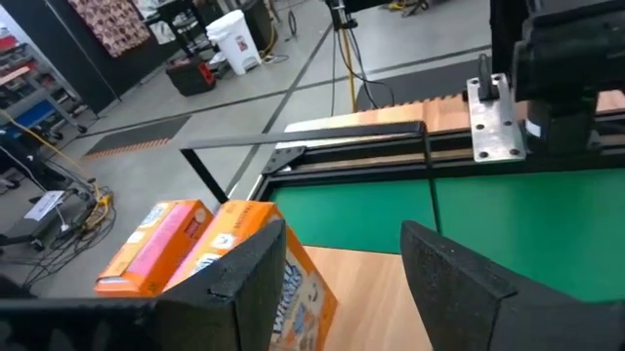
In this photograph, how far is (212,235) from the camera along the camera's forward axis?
0.589ft

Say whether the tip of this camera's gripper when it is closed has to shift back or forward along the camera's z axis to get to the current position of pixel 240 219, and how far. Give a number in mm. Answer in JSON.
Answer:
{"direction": "forward", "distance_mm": 73}

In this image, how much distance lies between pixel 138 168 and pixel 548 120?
10.459 feet

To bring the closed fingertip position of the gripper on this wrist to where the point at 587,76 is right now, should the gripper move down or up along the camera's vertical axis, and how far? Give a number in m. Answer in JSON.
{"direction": "up", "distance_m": 0.101}

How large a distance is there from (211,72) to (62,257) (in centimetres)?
256.7

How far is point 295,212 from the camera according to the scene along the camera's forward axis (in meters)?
0.42

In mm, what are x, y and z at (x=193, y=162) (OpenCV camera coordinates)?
(-109, -14, 282)

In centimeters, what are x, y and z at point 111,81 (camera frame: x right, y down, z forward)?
(-313.8, -149.9, 483.4)

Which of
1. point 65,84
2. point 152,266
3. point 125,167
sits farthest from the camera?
point 65,84

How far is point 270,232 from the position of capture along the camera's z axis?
0.307 ft

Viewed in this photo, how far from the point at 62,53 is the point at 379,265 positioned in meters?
5.62

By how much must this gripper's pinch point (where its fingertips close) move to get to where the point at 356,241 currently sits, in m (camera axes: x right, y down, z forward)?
(0.036, 0.051, 0.242)

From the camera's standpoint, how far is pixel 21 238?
236.4cm

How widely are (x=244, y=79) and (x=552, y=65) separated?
364.9 cm

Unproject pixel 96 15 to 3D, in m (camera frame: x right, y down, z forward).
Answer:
(-3.193, -2.385, 4.560)

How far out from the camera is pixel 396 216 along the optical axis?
1.167 ft

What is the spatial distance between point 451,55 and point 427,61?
179 mm

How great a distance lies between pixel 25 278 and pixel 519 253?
299.2cm

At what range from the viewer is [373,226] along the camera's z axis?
0.36 m

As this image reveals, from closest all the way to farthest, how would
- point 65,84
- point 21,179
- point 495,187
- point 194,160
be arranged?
point 194,160
point 495,187
point 21,179
point 65,84

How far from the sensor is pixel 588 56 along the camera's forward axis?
0.24m

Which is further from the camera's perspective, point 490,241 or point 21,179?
point 21,179

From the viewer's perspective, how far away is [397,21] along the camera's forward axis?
10.633 feet

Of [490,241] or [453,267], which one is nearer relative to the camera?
[453,267]

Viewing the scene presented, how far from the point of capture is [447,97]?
48.6 centimetres

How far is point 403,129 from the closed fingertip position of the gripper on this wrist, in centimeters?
9.4

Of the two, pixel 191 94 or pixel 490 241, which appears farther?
pixel 191 94
